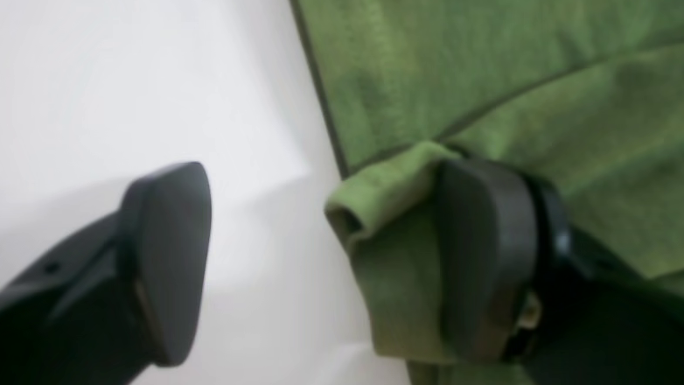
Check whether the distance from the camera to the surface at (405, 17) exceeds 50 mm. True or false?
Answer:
True
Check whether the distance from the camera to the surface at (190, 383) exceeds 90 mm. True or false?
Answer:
True
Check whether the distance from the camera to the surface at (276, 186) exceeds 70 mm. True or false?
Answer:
True
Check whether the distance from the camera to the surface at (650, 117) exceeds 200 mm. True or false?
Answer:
False
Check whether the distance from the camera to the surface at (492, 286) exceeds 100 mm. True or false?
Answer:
False
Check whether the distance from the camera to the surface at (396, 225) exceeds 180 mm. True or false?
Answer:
False
